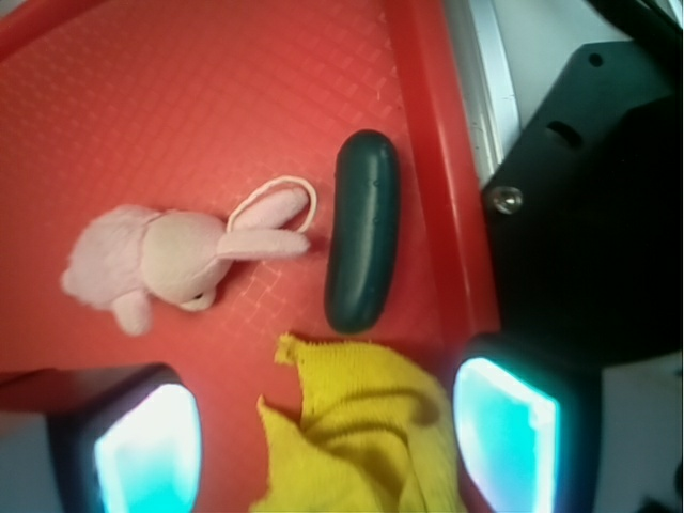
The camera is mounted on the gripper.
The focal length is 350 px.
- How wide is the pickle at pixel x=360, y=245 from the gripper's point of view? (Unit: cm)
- 2.3 cm or so.
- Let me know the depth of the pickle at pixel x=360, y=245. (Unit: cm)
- Depth: 12.2 cm.
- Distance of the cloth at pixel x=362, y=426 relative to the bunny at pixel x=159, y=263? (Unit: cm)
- approx 9.7 cm
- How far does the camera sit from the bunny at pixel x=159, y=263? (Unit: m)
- 0.125 m.
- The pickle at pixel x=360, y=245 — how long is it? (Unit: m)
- About 0.071 m, I think.
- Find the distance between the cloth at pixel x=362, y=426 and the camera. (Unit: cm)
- 13.3 cm, roughly.
